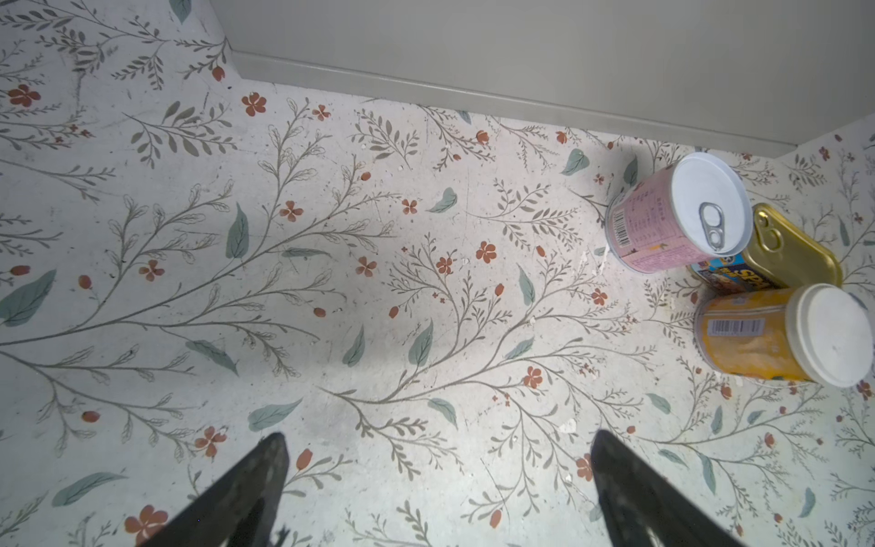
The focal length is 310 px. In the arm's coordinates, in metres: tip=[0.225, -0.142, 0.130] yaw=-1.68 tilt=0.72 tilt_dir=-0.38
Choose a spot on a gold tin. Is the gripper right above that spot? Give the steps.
Gold tin: at (782, 259)
Going straight down, the gripper lands at: (394, 394)
Gap right in the image ≈ 0.305 m
Gap up in the image ≈ 0.092 m
Image right, in the arm's axes = (cos(yaw), sin(yaw)) = (cos(-1.68), sin(-1.68)) = (-0.109, -0.994)
Image up, in the arm's axes = (-sin(yaw), cos(yaw)) = (0.994, -0.109)
Move = gap right · image right + gap up · image up = 0.305 · (-0.109, -0.994) + 0.092 · (0.994, -0.109) = (0.058, -0.313) m
Goal = tip + move = (0.225, -0.142) + (0.058, -0.313) = (0.283, -0.455) m
Distance to move = √(0.058² + (-0.313)²) = 0.318 m
Lined up (within 0.02 m)? 0.318 ≥ 0.02, so no
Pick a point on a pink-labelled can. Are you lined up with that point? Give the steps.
Pink-labelled can: at (681, 219)
Going straight down, the gripper lands at: (394, 394)
Gap right in the image ≈ 0.189 m
Gap up in the image ≈ 0.108 m
Image right, in the arm's axes = (cos(yaw), sin(yaw)) = (cos(-1.68), sin(-1.68)) = (-0.109, -0.994)
Image up, in the arm's axes = (-sin(yaw), cos(yaw)) = (0.994, -0.109)
Move = gap right · image right + gap up · image up = 0.189 · (-0.109, -0.994) + 0.108 · (0.994, -0.109) = (0.087, -0.200) m
Goal = tip + move = (0.225, -0.142) + (0.087, -0.200) = (0.312, -0.342) m
Distance to move = √(0.087² + (-0.200)²) = 0.218 m
Lined up (within 0.02 m)? 0.218 ≥ 0.02, so no
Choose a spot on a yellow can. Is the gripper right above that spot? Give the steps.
Yellow can: at (785, 333)
Going straight down, the gripper lands at: (394, 394)
Gap right in the image ≈ 0.263 m
Gap up in the image ≈ 0.036 m
Image right, in the arm's axes = (cos(yaw), sin(yaw)) = (cos(-1.68), sin(-1.68)) = (-0.109, -0.994)
Image up, in the arm's axes = (-sin(yaw), cos(yaw)) = (0.994, -0.109)
Move = gap right · image right + gap up · image up = 0.263 · (-0.109, -0.994) + 0.036 · (0.994, -0.109) = (0.007, -0.265) m
Goal = tip + move = (0.225, -0.142) + (0.007, -0.265) = (0.232, -0.407) m
Distance to move = √(0.007² + (-0.265)²) = 0.265 m
Lined up (within 0.02 m)? 0.265 ≥ 0.02, so no
